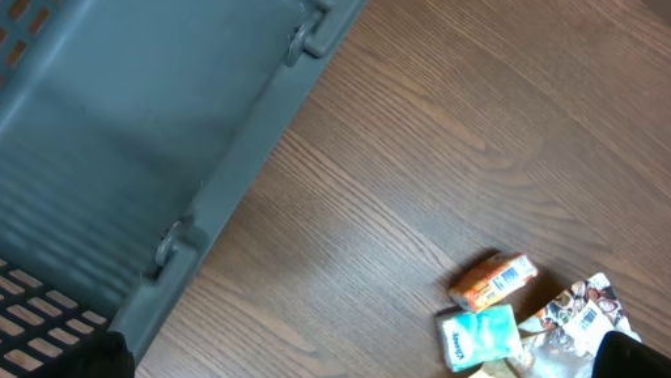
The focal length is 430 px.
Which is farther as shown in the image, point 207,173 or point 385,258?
point 385,258

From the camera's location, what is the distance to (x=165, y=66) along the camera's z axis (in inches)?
16.56

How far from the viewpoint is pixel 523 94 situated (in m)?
0.474

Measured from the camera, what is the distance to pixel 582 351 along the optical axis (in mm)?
410

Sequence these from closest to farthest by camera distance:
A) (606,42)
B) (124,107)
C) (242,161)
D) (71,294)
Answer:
1. (242,161)
2. (71,294)
3. (124,107)
4. (606,42)

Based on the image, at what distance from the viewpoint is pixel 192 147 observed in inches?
16.40

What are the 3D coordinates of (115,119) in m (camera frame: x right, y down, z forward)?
(-0.211, -0.066, 0.412)

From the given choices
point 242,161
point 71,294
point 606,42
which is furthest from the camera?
point 606,42

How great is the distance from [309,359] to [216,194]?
0.313 meters

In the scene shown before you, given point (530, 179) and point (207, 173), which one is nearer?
point (207, 173)

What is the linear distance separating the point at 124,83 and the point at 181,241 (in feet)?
1.025

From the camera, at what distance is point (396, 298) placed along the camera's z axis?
1.453 feet

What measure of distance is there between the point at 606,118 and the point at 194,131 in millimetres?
450

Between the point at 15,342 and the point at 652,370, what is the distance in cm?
35.7

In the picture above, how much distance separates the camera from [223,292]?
1.413 ft

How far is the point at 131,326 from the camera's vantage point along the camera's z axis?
0.522 ft

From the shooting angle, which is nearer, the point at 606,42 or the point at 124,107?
the point at 124,107

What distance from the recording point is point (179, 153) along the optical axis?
415 mm

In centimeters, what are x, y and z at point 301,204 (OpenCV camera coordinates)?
(-3.5, 1.7, 44.4)

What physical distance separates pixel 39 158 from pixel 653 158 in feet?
2.125

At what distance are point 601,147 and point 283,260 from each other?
0.377m

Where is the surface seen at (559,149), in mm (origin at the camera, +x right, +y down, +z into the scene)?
(250, -44, 472)

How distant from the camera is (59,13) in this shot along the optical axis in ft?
1.322
